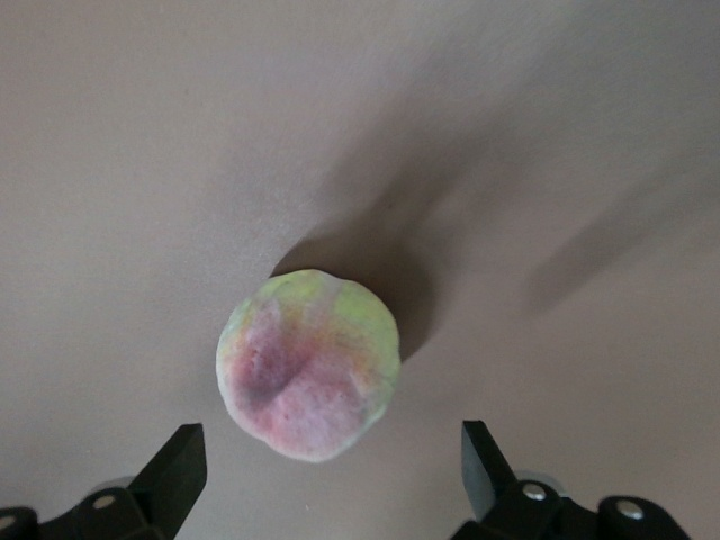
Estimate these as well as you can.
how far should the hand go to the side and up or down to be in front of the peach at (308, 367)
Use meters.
Left: 0.009 meters, then up: 0.026 meters
